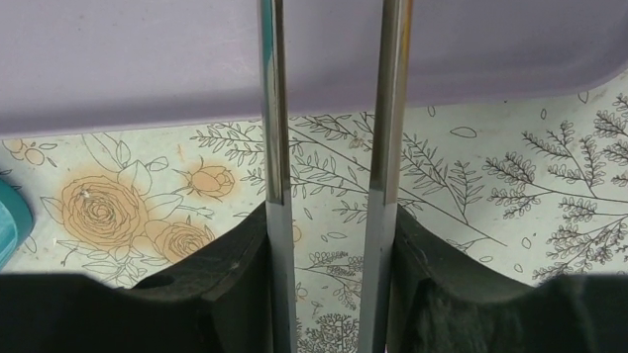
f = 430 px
the lavender tray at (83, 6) from gripper fingertips - 11.8 centimeters
